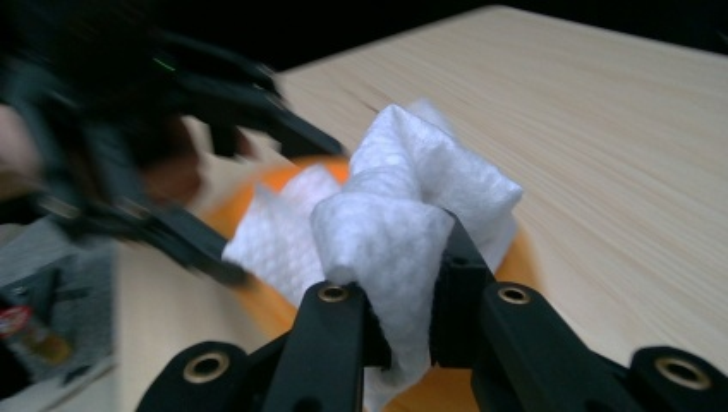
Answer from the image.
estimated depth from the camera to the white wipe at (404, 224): 7.5 cm
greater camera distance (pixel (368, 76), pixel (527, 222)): pixel (368, 76)
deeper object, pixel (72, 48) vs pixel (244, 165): pixel (244, 165)
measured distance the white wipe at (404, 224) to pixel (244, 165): 30.4 cm
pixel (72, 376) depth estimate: 32.3 cm
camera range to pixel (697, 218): 23.6 cm
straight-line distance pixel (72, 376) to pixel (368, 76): 43.2 cm
